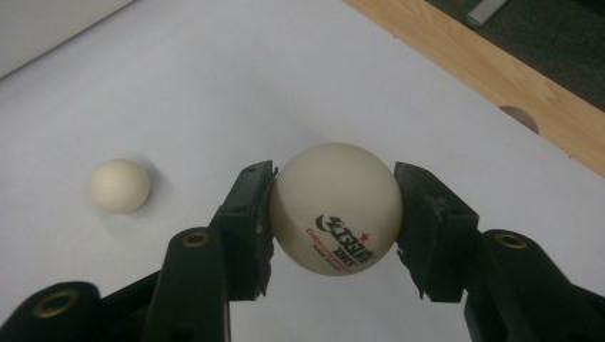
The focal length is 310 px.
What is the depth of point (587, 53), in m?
1.229
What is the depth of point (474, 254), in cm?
7.1
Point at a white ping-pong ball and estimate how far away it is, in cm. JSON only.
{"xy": [334, 198], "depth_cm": 8.4}
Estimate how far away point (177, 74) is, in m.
0.291
